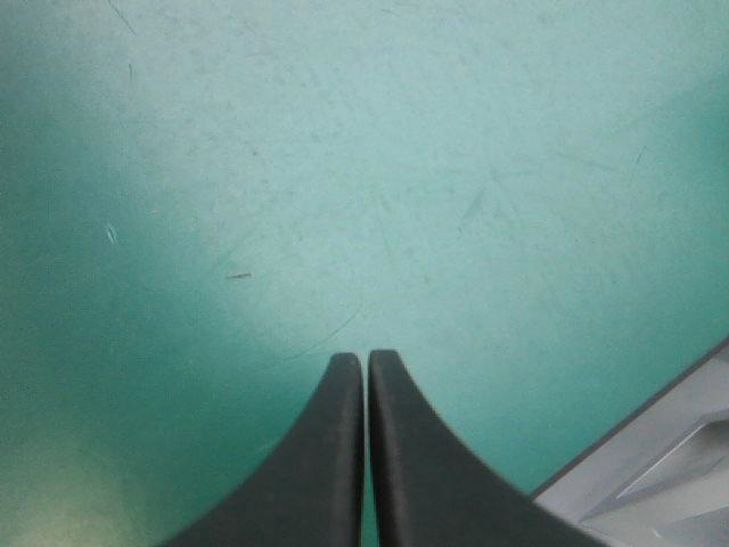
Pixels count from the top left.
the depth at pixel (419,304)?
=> Roughly 8.7 in.
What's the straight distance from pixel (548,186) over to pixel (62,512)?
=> Roughly 8.6 in.
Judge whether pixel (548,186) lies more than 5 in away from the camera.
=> Yes.
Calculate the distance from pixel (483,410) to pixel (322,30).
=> Roughly 6.7 in.
